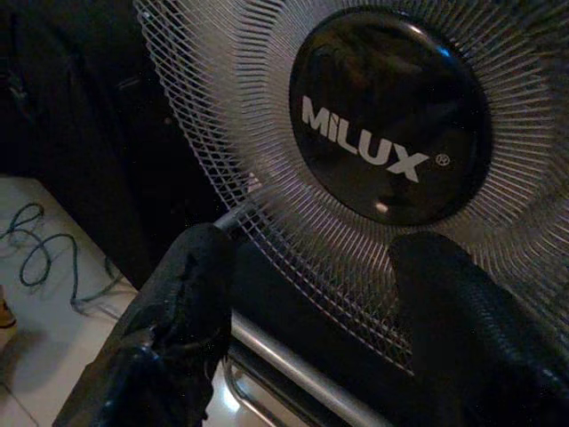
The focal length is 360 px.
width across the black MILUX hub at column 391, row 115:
3.6 in.
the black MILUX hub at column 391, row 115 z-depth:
5.4 in.
